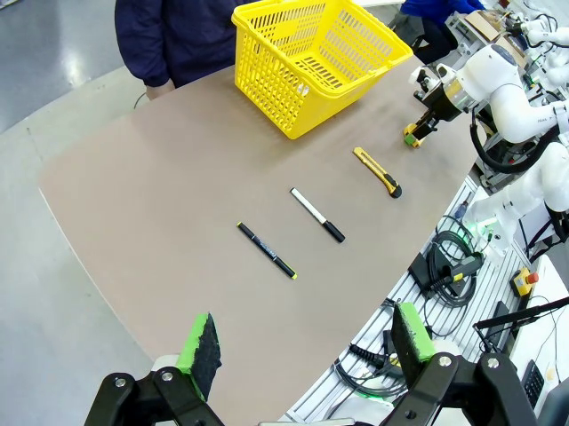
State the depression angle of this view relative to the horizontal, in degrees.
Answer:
60
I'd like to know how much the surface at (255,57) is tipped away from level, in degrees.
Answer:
81
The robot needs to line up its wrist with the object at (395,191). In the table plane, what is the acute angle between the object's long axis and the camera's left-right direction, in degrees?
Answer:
48
